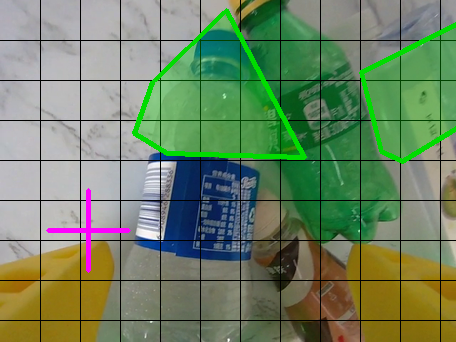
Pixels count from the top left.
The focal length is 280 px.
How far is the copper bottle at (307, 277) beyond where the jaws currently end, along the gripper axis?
1.6 inches

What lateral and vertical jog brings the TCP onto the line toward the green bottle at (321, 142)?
right: 1.8 inches; up: 0.6 inches

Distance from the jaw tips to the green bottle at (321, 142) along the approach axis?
2.5 inches

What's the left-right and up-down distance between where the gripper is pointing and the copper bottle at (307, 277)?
right: 1.7 inches; down: 2.3 inches

